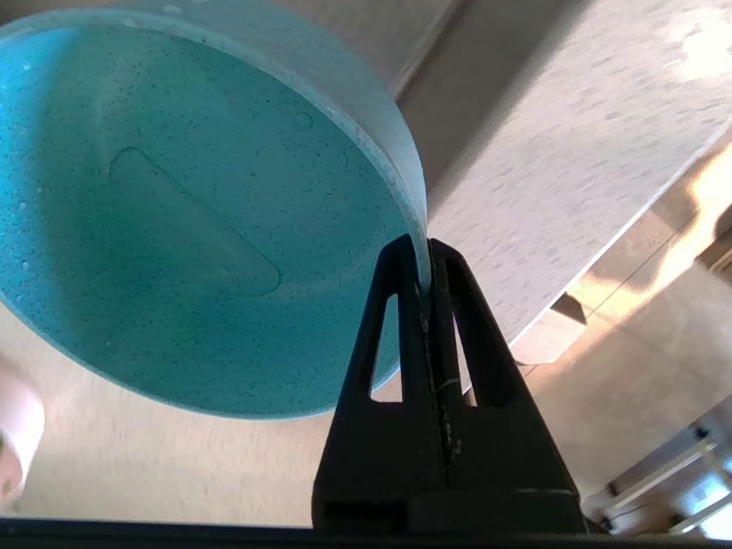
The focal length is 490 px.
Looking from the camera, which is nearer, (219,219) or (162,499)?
(219,219)

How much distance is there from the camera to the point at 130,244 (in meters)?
0.163

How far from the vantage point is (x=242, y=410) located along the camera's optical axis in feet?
0.510

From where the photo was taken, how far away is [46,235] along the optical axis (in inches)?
5.57

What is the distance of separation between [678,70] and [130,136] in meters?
0.245

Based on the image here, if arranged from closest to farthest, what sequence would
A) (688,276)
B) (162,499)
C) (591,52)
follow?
1. (591,52)
2. (162,499)
3. (688,276)

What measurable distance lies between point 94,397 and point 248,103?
300 mm

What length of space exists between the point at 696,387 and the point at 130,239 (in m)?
1.655

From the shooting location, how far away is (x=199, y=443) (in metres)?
0.375

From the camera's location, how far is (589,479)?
5.254 ft

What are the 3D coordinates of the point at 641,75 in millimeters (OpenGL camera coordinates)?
(135, 98, -236)

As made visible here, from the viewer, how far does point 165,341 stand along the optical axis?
16.3cm

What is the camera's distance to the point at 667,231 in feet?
3.731

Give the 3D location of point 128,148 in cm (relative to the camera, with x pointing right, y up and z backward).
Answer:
(-7.3, 3.9, -15.2)

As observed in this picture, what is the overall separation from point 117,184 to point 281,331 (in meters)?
0.071

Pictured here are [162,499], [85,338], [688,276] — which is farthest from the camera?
[688,276]

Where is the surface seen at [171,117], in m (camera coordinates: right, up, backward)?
(-0.058, 0.047, -0.149)

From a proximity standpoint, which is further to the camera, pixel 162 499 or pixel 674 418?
pixel 674 418

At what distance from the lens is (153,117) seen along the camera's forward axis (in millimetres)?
148

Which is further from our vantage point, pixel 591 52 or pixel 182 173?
pixel 591 52

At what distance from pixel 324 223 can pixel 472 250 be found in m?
0.136

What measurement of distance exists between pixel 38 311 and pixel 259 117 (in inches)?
3.29

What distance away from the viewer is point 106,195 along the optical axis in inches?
6.10
